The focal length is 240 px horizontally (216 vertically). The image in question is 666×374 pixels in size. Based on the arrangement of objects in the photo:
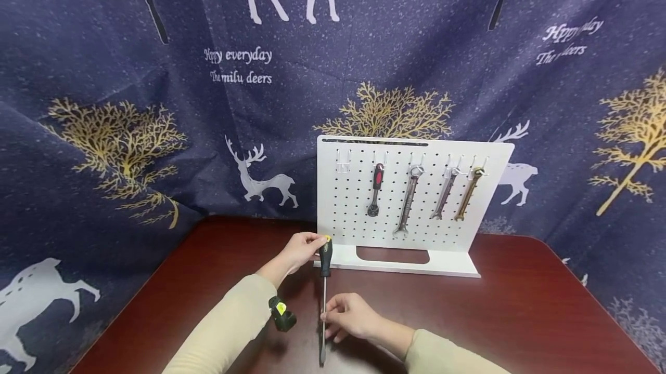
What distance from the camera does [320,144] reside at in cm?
51.6

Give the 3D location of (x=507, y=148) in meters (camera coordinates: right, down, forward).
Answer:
(0.351, -0.088, 0.494)

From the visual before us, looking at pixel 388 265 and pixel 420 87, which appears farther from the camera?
pixel 388 265

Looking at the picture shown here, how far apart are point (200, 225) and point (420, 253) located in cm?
63.2

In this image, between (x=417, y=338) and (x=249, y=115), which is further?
(x=249, y=115)

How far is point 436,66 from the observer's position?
1.487ft

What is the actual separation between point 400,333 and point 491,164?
0.403 metres

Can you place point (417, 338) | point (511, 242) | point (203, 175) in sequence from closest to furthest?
point (417, 338)
point (203, 175)
point (511, 242)

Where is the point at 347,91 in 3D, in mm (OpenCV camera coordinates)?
(24, -196, 446)

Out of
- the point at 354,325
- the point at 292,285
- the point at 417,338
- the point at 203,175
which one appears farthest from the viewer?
the point at 203,175

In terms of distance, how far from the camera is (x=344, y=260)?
59.2 centimetres

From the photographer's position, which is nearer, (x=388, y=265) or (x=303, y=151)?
(x=303, y=151)

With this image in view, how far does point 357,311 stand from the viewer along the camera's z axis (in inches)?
16.05

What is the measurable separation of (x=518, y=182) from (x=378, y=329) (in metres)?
0.532

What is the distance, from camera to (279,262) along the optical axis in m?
0.440

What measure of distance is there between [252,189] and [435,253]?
1.667ft

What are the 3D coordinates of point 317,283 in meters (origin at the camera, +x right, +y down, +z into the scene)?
(-0.039, 0.243, 0.554)

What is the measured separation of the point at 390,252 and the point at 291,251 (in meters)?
0.307

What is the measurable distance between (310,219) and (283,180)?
166mm

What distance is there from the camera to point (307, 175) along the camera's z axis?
596mm

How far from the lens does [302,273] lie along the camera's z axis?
1.895 feet

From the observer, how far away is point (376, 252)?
0.663 metres

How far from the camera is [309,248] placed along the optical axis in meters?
0.485
